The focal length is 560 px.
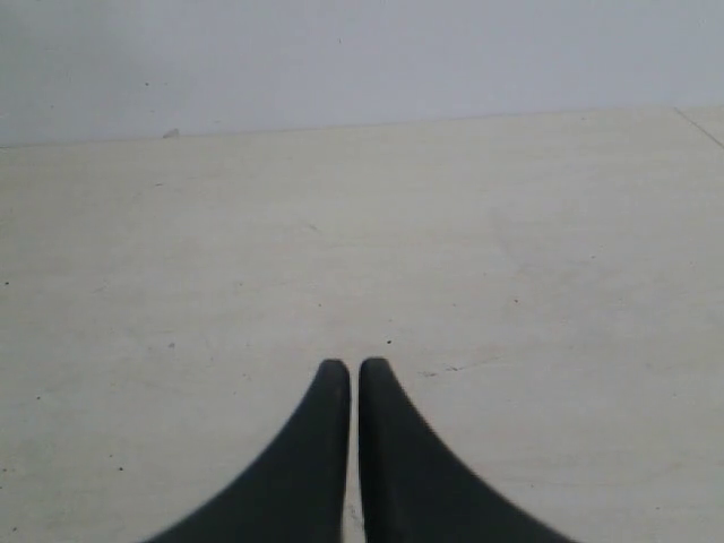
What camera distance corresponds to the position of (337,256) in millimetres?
456

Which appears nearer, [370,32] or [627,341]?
[627,341]

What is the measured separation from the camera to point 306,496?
2.69 inches

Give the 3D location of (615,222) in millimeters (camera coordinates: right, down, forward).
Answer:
(214, -22, 471)

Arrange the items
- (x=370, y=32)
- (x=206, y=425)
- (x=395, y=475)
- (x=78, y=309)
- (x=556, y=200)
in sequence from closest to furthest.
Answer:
(x=395, y=475) → (x=206, y=425) → (x=78, y=309) → (x=556, y=200) → (x=370, y=32)

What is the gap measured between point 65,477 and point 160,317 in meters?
0.128

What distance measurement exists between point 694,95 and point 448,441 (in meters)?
0.566

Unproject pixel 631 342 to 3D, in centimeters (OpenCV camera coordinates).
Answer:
(17.3, 6.0, 35.9)

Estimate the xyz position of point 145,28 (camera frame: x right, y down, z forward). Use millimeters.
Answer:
(-230, -235, 602)

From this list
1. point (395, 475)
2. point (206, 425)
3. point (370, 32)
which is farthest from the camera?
point (370, 32)

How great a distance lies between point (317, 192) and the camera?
21.54 inches

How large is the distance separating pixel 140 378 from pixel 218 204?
0.220m

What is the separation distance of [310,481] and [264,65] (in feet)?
2.007

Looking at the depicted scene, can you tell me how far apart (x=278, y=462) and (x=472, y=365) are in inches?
11.37

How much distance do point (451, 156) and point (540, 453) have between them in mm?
360

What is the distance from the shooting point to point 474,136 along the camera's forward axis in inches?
24.90

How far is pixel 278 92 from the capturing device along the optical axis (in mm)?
647

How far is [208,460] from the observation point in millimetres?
307

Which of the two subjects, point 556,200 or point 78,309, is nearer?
point 78,309

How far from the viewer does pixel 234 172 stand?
1.945ft

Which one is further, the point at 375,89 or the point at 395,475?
the point at 375,89

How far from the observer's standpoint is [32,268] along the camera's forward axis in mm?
469

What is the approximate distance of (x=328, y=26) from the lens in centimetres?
60.3
